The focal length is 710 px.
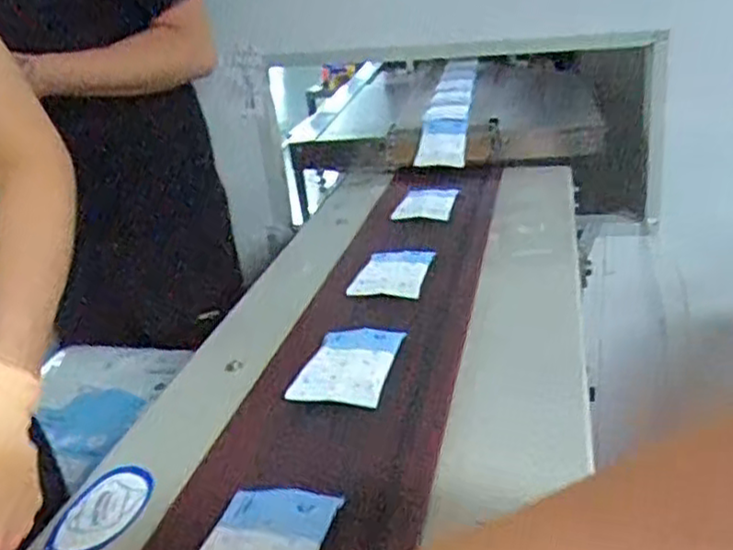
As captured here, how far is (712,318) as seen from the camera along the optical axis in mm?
1485

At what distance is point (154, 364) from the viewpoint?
1.21m

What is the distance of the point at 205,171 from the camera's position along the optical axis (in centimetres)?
137.3

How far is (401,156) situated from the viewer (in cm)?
128.3

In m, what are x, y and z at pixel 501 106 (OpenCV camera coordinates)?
(0.319, -0.398, 1.661)

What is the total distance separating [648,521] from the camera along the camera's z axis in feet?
0.82

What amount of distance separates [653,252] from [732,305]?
9.47 inches

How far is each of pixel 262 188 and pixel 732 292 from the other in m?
0.98

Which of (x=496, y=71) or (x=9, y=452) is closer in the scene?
(x=9, y=452)

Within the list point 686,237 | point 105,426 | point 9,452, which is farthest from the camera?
point 686,237

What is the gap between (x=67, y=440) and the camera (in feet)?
3.33

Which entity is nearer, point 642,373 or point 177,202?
point 177,202

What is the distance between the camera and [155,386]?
1.14 m

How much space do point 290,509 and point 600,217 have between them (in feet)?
3.51

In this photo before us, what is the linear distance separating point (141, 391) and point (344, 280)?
368 mm

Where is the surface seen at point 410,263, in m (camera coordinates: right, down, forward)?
(0.057, -0.015, 0.918)

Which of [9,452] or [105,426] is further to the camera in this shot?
[105,426]

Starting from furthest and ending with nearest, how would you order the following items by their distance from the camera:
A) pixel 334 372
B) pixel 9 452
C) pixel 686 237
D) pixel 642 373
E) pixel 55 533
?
pixel 642 373
pixel 686 237
pixel 334 372
pixel 55 533
pixel 9 452

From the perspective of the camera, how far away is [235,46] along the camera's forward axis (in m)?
1.20

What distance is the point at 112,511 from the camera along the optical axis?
56.8cm

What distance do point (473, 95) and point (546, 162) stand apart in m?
0.32

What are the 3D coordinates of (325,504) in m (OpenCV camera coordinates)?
(-0.030, 0.170, 0.527)

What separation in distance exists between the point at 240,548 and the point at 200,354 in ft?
2.58
